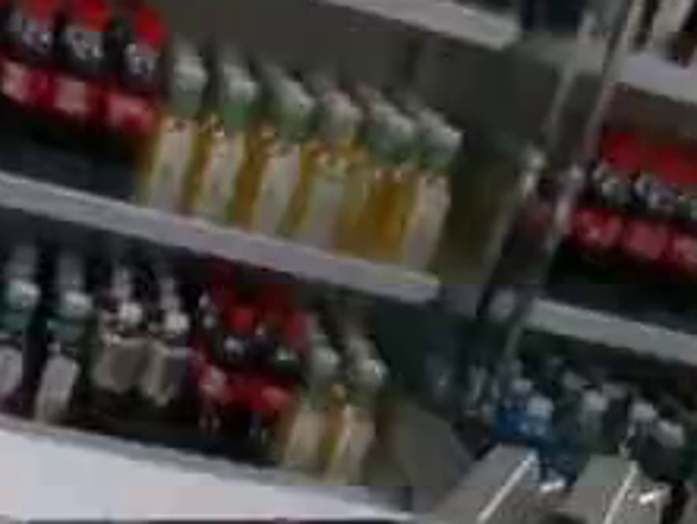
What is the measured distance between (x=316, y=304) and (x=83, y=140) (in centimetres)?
48.6

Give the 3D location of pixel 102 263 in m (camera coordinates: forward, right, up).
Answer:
(1.507, -0.363, -0.004)

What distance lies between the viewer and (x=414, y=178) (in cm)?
144.9

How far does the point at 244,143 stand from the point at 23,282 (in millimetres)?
348

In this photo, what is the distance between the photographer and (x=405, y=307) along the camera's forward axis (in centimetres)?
156.5

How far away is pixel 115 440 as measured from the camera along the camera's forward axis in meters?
1.385

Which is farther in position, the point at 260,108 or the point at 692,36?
the point at 692,36

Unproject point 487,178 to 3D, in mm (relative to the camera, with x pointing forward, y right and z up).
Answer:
(1443, 175, 113)

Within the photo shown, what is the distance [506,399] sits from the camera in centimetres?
162.7

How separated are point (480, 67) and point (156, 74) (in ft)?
1.738

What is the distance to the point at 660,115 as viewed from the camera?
71.73 inches

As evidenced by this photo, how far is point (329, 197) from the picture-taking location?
140.9 cm

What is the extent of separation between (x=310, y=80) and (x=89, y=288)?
429 millimetres

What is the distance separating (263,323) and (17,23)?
531 mm

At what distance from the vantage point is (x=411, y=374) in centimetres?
153.0

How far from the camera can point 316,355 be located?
1.492 meters

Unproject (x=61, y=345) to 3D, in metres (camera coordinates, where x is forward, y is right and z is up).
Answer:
(1.365, -0.384, -0.113)

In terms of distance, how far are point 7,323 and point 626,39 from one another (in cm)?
84.8

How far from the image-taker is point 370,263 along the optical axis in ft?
4.727
